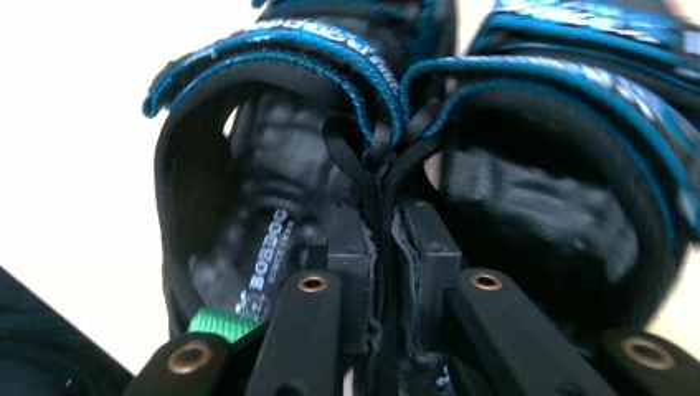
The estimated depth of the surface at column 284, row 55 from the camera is 3.8 inches.
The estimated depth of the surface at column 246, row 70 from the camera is 4.3 inches.
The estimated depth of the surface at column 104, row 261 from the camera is 6.8 inches.
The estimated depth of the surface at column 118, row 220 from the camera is 7.0 inches.
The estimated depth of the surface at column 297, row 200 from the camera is 4.5 inches.
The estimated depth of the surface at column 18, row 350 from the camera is 10.1 inches.
